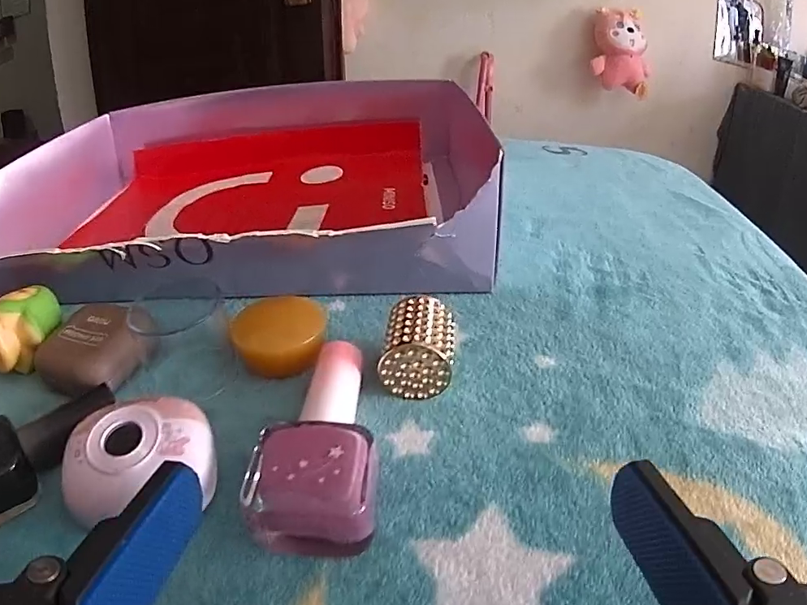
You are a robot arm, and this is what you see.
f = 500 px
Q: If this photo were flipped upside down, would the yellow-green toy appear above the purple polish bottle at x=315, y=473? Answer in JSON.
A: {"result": "no"}
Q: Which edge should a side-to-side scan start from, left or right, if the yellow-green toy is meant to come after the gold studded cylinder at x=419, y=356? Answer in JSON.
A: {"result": "right"}
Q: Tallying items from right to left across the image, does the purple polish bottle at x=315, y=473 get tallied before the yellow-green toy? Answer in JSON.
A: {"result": "yes"}
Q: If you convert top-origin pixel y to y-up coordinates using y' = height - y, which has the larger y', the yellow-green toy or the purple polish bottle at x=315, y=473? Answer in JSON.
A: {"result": "the yellow-green toy"}
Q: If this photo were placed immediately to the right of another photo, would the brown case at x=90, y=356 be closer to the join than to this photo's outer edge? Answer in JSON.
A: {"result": "yes"}
